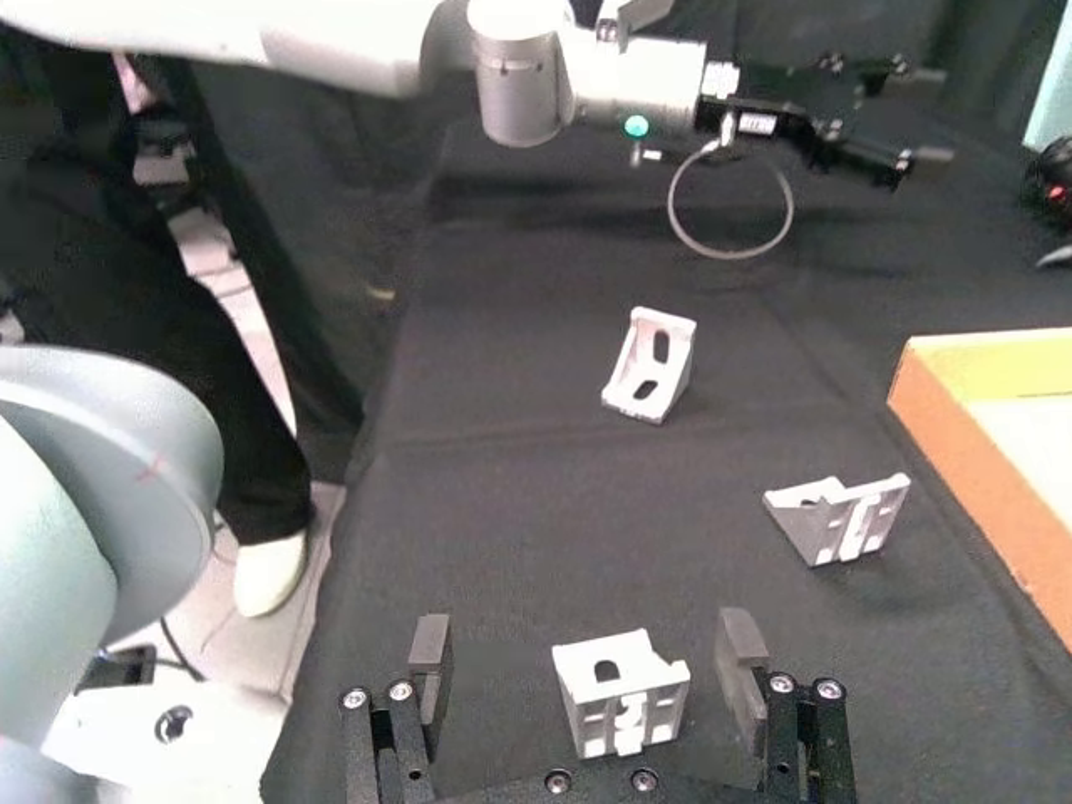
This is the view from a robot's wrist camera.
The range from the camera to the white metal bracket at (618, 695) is 190 millimetres.
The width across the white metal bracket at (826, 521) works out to 45 millimetres.
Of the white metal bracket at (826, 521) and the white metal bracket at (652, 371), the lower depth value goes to the white metal bracket at (826, 521).
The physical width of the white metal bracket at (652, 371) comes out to 39 millimetres.
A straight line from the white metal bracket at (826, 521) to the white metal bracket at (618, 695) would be 113 millimetres long.
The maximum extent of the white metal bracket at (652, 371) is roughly 57 millimetres.
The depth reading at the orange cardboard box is 341 millimetres.
